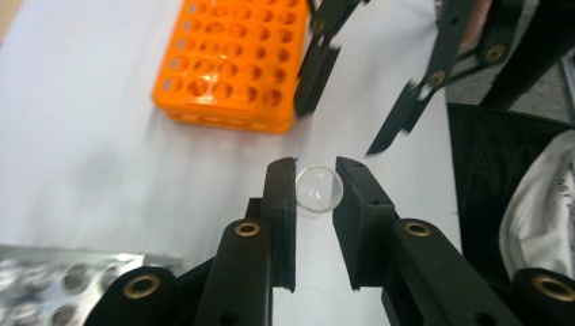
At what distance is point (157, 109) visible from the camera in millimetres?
307

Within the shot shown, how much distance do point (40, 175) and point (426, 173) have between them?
0.375m

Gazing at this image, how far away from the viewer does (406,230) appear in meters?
0.072

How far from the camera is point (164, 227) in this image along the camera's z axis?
26.6cm

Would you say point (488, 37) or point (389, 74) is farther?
point (389, 74)

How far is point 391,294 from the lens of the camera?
7.1cm

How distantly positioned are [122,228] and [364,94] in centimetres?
27.1

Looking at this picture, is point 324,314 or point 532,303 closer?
point 532,303

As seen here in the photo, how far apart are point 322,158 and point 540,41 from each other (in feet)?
1.242

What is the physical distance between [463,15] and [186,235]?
251 millimetres

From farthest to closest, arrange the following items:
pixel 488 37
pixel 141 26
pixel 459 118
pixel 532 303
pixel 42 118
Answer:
pixel 459 118 > pixel 141 26 > pixel 42 118 > pixel 488 37 > pixel 532 303

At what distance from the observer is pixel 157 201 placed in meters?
0.274

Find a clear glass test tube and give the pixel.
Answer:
(316, 188)

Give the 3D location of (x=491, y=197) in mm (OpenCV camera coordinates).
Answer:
(269, 45, 386)

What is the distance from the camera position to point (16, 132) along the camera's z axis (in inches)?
11.71

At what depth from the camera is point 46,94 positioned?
0.312 m

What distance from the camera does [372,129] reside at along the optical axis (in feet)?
0.986

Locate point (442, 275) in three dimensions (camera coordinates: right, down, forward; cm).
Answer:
(3.0, 2.2, 5.7)
